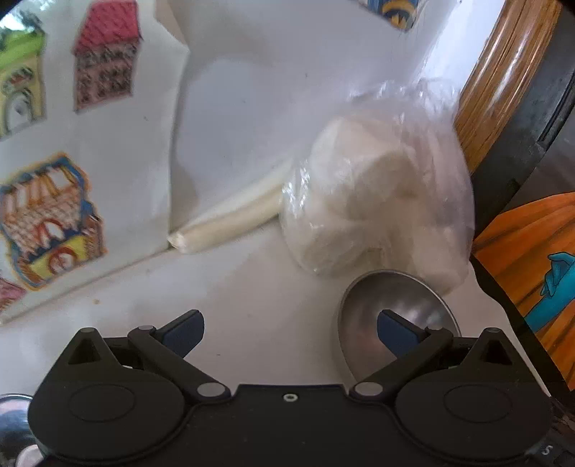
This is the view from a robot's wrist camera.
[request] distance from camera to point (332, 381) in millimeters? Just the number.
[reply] 199
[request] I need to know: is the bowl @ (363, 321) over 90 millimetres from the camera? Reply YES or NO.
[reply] YES
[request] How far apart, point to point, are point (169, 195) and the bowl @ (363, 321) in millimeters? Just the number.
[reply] 183
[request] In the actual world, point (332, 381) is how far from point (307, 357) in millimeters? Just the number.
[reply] 30
